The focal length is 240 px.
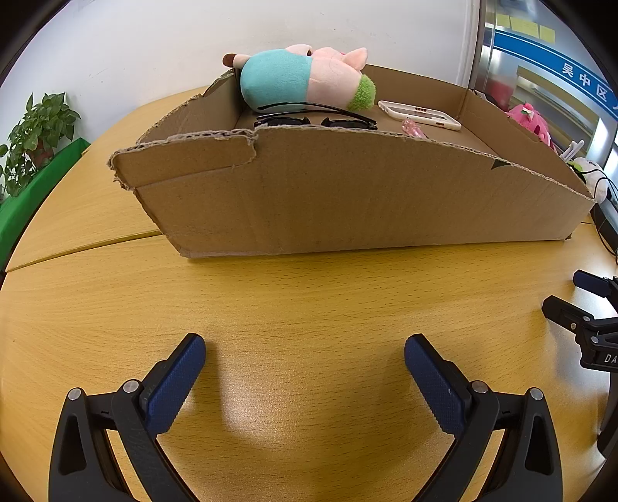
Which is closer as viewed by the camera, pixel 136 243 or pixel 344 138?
pixel 344 138

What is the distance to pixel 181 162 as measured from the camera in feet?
0.235

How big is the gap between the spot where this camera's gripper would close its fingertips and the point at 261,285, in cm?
3.4

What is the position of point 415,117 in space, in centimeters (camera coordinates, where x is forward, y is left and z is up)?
(28.4, -16.8, 22.8)

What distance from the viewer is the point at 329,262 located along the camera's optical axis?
141mm

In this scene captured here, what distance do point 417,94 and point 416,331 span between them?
41.7 centimetres

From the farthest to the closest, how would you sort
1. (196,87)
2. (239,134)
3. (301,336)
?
(196,87) → (301,336) → (239,134)

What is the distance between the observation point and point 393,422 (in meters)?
0.087

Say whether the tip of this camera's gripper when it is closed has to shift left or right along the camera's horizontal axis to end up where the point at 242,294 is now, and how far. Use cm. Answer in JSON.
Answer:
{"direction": "left", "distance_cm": 3.5}

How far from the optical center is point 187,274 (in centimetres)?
13.6

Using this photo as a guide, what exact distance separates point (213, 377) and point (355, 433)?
0.072 metres

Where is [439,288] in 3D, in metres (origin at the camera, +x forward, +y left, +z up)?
(0.129, -0.083, -0.013)

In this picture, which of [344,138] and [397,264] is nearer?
[344,138]

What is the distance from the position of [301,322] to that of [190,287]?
7.0cm

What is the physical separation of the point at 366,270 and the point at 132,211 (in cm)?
21.2

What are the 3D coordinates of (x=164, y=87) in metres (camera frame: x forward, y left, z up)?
(0.563, 0.516, 0.655)

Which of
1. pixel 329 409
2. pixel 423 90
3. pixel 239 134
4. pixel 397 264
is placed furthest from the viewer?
pixel 423 90

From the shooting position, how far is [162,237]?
155mm

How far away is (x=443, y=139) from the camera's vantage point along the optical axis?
0.259m

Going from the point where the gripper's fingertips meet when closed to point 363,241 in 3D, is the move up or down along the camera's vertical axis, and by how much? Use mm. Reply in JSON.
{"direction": "up", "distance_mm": 49}

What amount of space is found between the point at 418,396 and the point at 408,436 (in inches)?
0.83

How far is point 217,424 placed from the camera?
86mm

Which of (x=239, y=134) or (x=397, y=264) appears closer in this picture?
(x=239, y=134)

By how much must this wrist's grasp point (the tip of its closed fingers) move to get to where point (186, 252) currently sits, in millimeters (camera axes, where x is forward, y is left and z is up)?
(0, 72, 43)

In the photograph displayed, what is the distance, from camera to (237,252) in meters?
0.135

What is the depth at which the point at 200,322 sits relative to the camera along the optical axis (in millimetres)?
117

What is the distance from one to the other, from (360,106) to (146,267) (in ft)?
1.049
